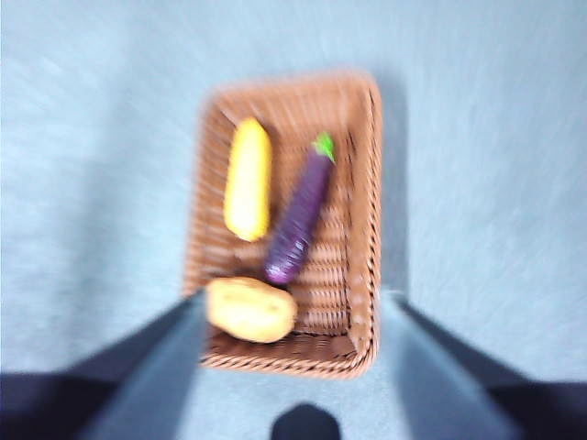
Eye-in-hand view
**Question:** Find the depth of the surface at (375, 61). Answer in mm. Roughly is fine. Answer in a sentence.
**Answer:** That's 486 millimetres.

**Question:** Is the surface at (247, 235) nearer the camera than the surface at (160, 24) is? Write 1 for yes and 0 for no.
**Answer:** 1

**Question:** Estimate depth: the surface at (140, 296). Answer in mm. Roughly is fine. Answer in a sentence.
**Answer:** That's 486 millimetres.

